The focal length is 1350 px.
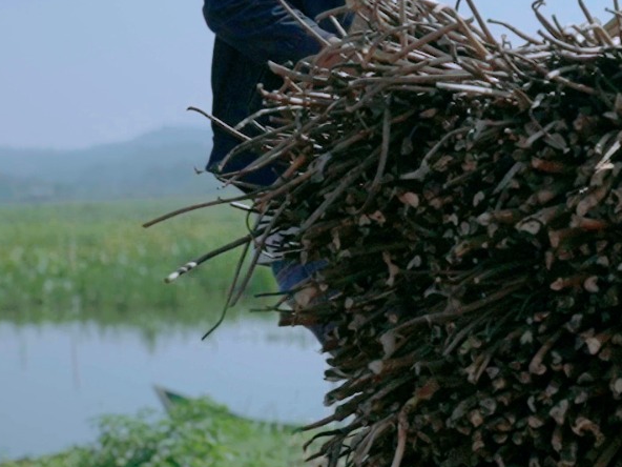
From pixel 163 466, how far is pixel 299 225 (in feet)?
16.7

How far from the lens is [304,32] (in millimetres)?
3014

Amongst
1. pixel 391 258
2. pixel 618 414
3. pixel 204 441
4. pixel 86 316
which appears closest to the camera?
pixel 618 414

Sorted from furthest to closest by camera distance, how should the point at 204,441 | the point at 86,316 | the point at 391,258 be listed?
the point at 86,316
the point at 204,441
the point at 391,258

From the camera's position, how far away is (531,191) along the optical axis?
217cm

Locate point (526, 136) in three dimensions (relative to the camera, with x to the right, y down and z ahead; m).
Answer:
(0.35, -0.16, 2.16)

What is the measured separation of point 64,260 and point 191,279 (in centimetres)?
543

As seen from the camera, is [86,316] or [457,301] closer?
[457,301]

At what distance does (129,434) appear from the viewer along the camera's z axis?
25.9ft

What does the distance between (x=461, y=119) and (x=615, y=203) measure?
1.25ft

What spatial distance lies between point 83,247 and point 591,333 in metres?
34.8

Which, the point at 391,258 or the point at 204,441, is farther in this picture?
the point at 204,441

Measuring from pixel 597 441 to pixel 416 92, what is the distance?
700 mm

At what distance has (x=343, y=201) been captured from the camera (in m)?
2.48

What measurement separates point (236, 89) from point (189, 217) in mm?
49172

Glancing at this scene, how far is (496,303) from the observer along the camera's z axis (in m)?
2.20

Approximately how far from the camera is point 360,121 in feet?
8.09

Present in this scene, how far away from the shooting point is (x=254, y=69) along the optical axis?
3.27 metres

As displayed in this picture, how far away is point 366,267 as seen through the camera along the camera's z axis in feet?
8.25

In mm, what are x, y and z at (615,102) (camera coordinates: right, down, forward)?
(484, -209, 2113)

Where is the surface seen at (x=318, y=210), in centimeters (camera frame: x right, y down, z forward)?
(1, -4, 241)

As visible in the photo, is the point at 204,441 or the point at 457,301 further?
the point at 204,441

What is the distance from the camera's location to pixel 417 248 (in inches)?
94.2
